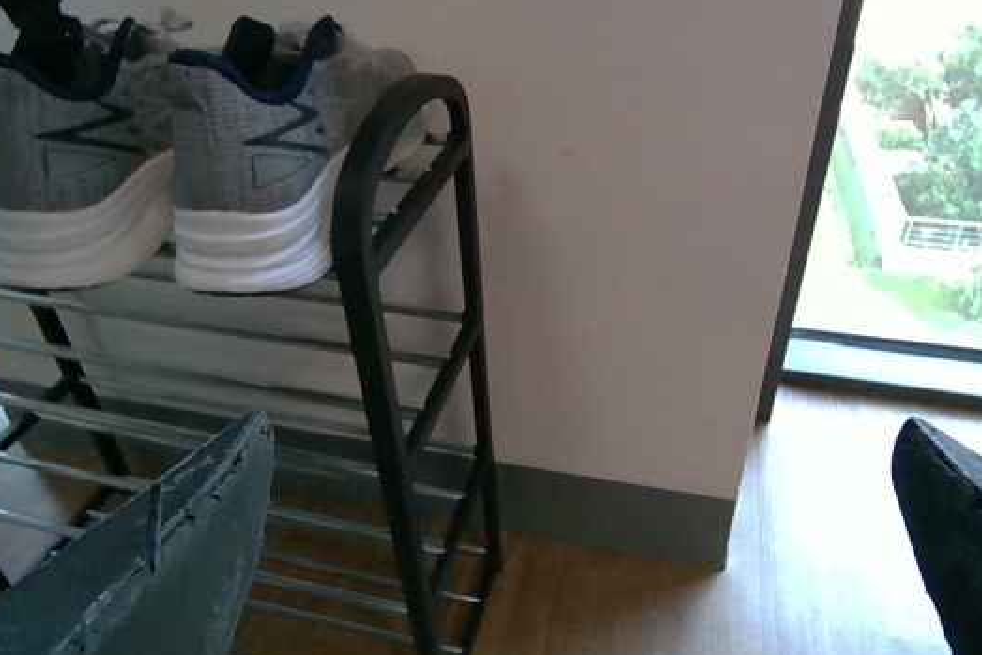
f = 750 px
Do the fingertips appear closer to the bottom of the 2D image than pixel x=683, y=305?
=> yes
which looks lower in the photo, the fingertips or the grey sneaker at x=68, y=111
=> the fingertips
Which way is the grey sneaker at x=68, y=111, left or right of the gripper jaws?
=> left
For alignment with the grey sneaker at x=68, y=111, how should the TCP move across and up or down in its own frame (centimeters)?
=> left by 22.8, down by 4.4
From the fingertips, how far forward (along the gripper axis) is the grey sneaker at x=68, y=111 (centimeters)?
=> 27.2
